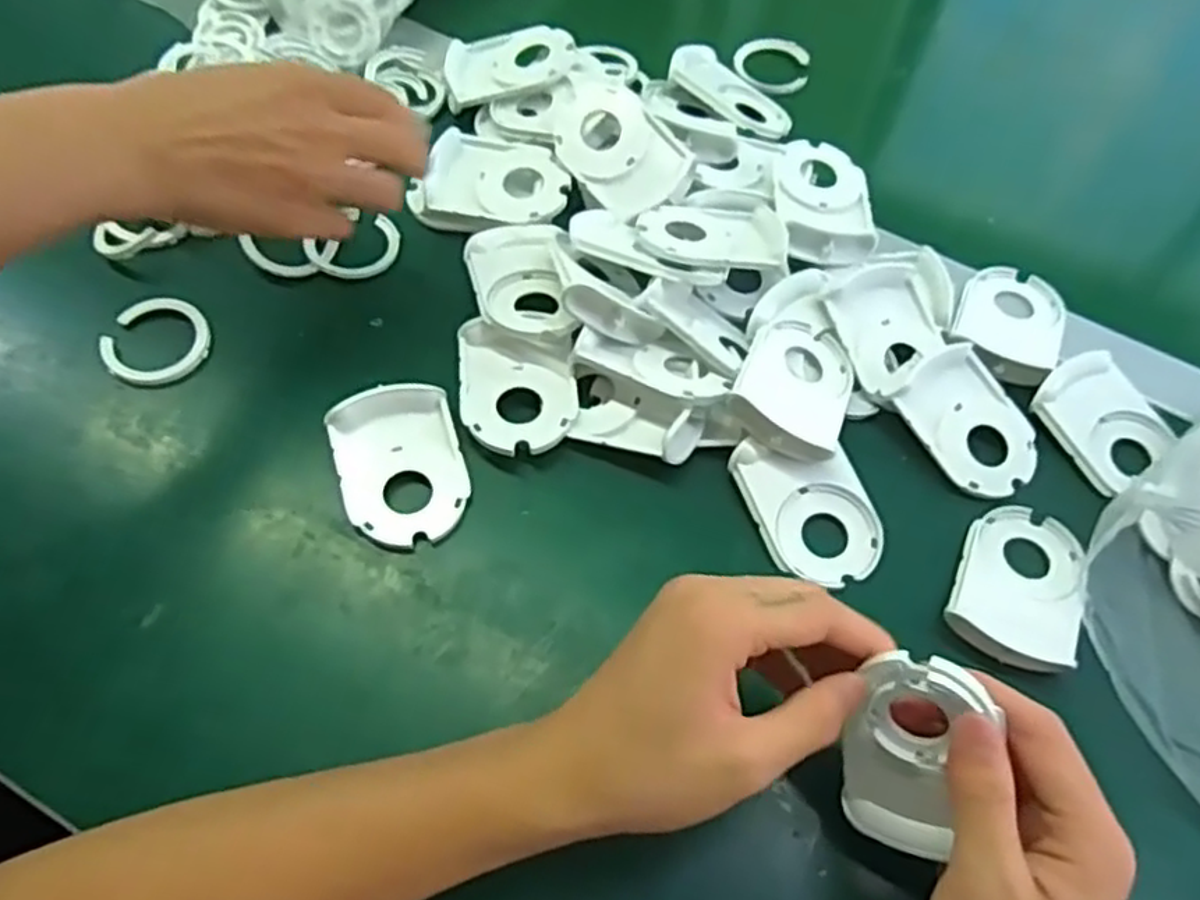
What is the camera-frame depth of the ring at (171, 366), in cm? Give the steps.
Edges: (98, 340), (213, 340)
Actual size across the line of sight ≈ 5.9 cm
Size in pixels = 213 - 98 = 115 px
Focal length ≈ 860 px
Depth = focal length · actual size / size in pixels = 860 · 5.9 / 115 = 44.1 cm
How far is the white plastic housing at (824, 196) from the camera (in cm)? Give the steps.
Edges: (824, 143), (824, 266)
Actual size across the line of sight ≈ 7.2 cm
Size in pixels = 266 - 143 = 123 px
Depth = focal length · actual size / size in pixels = 860 · 7.2 / 123 = 50.3 cm
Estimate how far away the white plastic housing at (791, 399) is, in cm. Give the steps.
Edges: (819, 338), (771, 447)
Actual size across the line of sight ≈ 6.0 cm
Size in pixels = √((819 - 771)² + (447 - 338)²) = 119 px
Depth = focal length · actual size / size in pixels = 860 · 6.0 / 119 = 43.4 cm
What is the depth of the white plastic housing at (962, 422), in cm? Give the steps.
Edges: (915, 360), (1017, 490)
Actual size across the line of sight ≈ 8.5 cm
Size in pixels = √((1017 - 915)² + (490 - 360)²) = 165 px
Depth = focal length · actual size / size in pixels = 860 · 8.5 / 165 = 44.3 cm
